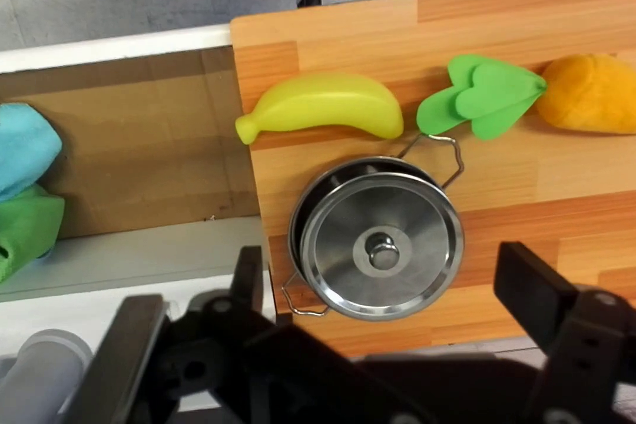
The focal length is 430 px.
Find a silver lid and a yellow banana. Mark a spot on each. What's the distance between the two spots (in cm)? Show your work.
Silver lid: pixel (337, 235), depth ≈ 26.3 cm
Yellow banana: pixel (331, 106), depth ≈ 24.1 cm
Offset in the image plane ≈ 7.4 cm
Depth offset = 26.3 − 24.1 = 2.2 cm
Total distance = √(offset in the image plane² + depth offset²) = √(7.4² + 2.2²) = 7.7 cm
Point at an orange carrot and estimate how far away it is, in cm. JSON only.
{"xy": [608, 97], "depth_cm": 23.3}
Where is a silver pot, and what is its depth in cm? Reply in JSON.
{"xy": [297, 224], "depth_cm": 26.6}
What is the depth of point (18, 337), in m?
0.327
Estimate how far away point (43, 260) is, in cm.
37.5
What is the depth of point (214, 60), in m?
0.339
